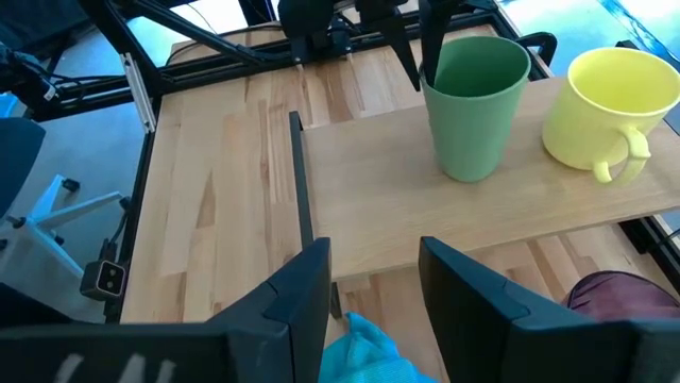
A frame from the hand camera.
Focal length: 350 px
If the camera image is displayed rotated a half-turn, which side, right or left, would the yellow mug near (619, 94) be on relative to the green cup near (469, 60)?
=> Left.
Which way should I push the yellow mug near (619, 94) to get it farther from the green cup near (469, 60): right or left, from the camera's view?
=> Right.
